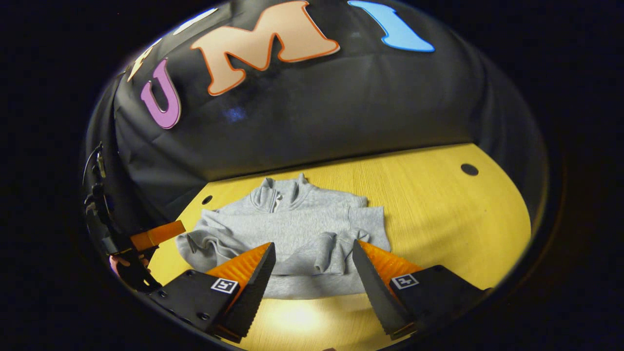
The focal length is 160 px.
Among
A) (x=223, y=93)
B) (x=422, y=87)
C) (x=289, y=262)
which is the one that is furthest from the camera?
(x=223, y=93)

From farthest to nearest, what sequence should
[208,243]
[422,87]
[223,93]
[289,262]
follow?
[223,93], [422,87], [208,243], [289,262]

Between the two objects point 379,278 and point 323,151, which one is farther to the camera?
point 323,151

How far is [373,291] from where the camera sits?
0.233 feet

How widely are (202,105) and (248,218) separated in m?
0.41

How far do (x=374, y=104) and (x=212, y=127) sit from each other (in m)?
0.47

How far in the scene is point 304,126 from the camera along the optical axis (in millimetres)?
378

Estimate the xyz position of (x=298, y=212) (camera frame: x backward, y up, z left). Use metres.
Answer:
(-0.282, -0.069, 0.026)

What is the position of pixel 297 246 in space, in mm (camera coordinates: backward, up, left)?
(-227, -120, 24)

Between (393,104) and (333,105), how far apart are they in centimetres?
15.3

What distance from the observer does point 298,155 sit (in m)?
0.43

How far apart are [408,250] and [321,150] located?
1.095 ft

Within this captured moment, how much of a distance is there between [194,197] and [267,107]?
1.793 ft

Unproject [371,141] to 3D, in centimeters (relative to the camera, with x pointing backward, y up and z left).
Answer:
(-37.6, 11.3, -15.2)

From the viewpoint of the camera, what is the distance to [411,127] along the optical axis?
333 millimetres

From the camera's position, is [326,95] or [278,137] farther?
[278,137]

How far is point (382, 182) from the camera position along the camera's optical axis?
1.028 feet

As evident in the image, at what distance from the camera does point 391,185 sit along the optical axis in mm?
297

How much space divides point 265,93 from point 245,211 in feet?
1.11

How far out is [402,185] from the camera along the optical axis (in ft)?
0.94

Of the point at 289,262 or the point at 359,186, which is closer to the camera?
the point at 289,262

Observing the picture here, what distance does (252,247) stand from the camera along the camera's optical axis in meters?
0.25

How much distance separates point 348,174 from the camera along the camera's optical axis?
37.1cm
